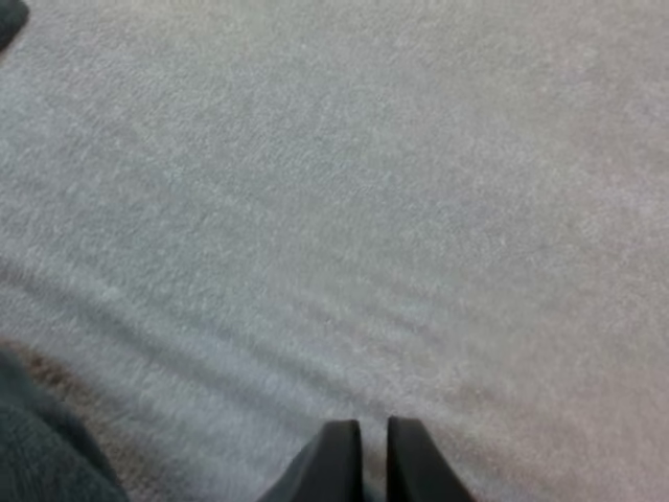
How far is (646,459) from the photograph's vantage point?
411 mm

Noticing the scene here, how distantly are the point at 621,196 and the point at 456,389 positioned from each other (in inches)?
7.91

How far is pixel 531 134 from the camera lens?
505 mm

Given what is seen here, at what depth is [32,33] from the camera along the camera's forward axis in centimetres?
52.6

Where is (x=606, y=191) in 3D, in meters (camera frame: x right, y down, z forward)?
(0.200, -0.052, 0.486)

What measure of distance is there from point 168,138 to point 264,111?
0.08m

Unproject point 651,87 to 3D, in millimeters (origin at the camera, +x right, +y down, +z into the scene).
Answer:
(253, -142, 526)

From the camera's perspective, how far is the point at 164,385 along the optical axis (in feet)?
1.38

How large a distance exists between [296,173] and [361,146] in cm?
5.6

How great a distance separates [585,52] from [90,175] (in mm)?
412

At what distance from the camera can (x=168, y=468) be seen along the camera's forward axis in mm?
399

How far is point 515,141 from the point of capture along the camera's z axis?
19.75 inches

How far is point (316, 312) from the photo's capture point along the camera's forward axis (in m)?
0.44

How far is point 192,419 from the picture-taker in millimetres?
411

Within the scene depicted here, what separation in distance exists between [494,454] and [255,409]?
15.6cm

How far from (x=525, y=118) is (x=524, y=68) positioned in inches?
1.99

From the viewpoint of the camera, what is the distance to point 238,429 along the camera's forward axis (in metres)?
0.41

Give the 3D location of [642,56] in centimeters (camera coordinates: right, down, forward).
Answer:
(25.1, -17.1, 53.8)
